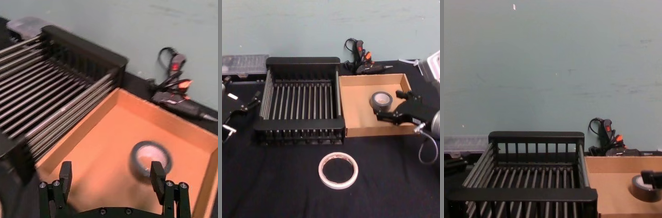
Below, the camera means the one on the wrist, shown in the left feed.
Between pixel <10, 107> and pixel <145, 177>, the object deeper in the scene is pixel <10, 107>.
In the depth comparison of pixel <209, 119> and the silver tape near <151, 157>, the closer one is the silver tape near <151, 157>.
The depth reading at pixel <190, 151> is 32.9 centimetres.
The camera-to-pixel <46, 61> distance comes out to 45.4 centimetres.
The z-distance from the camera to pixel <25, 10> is 57.4 centimetres.
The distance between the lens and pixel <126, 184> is 27.9 centimetres.
